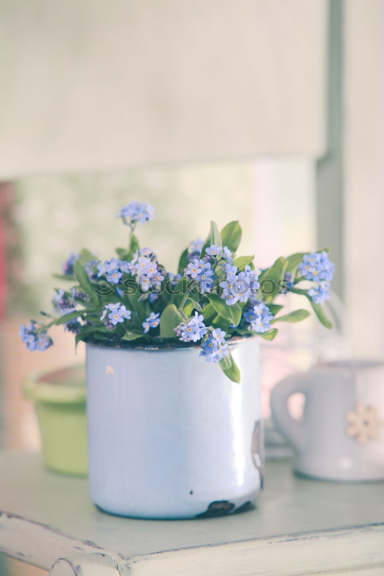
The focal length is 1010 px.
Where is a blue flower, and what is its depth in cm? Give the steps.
Position in the image: (238, 284)
Edge pixels: (225, 302), (251, 269)
Size in pixels = sqrt((251 - 225)^2 + (302 - 269)^2) = 42 px
Actual size ≈ 2.2 cm
Depth = focal length * actual size / size in pixels = 1010 * 2.2 / 42 = 52.9 cm
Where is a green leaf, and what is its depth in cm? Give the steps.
Position in the image: (85, 282)
Edge pixels: (75, 260), (97, 306)
Size in pixels = sqrt((97 - 75)^2 + (306 - 260)^2) = 51 px
Actual size ≈ 2.9 cm
Depth = focal length * actual size / size in pixels = 1010 * 2.9 / 51 = 57.4 cm
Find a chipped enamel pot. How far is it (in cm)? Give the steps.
Position in the image: (173, 432)
Edge pixels: (88, 398), (261, 467)
Size in pixels = sqrt((261 - 88)^2 + (467 - 398)^2) = 186 px
Actual size ≈ 10.5 cm
Depth = focal length * actual size / size in pixels = 1010 * 10.5 / 186 = 57.0 cm
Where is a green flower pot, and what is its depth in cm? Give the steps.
Position in the image: (61, 417)
Edge pixels: (54, 370), (71, 474)
Size in pixels = sqrt((71 - 54)^2 + (474 - 370)^2) = 105 px
Actual size ≈ 7.0 cm
Depth = focal length * actual size / size in pixels = 1010 * 7.0 / 105 = 67.3 cm
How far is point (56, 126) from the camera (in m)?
0.812
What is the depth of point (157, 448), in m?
0.568
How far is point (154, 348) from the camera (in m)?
0.566
